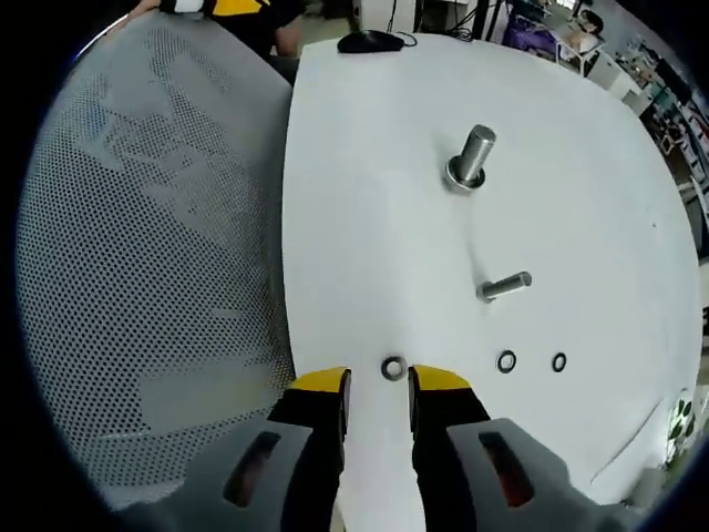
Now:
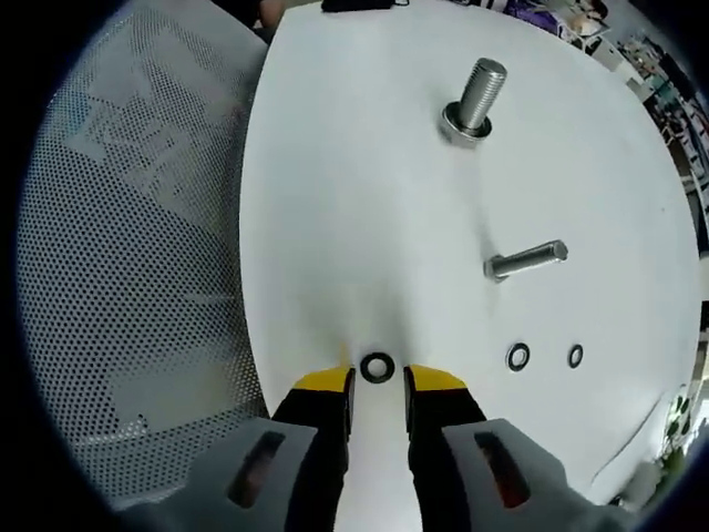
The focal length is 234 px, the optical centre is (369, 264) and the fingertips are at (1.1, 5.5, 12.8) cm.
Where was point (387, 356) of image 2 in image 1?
[400, 359]
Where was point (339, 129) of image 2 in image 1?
[357, 176]
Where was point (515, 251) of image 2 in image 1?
[500, 278]
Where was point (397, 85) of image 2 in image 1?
[406, 137]
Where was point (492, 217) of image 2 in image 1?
[482, 252]
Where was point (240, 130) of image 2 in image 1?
[272, 162]
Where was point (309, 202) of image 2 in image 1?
[332, 237]
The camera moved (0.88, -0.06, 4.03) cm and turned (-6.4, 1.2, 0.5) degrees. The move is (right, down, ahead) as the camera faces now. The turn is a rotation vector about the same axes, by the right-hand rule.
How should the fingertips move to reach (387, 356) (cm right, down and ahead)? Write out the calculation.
Same point in image 1: (400, 359)
Lens distortion: too large to triangulate
Depth by eye ≈ 12.7 cm
Right of the camera ≈ 1.1 cm
Down from the camera ≈ 5.3 cm
From the fingertips = (right, down, depth) − fingertips = (1.1, 5.3, 12.7) − (1.1, 5.5, 12.8) = (0.0, -0.2, -0.1) cm
Would closing now pinch that exact spot? yes
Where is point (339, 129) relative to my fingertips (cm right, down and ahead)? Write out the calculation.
Same point in image 1: (357, 176)
Lens distortion: too large to triangulate
Depth by eye ≈ 15.0 cm
Right of the camera ≈ -2.2 cm
Down from the camera ≈ -9.9 cm
From the fingertips = (right, down, depth) − fingertips = (-2.2, -9.9, 15.0) − (1.1, 5.5, 12.8) = (-3.3, -15.4, 2.2) cm
Would closing now pinch that exact spot? no
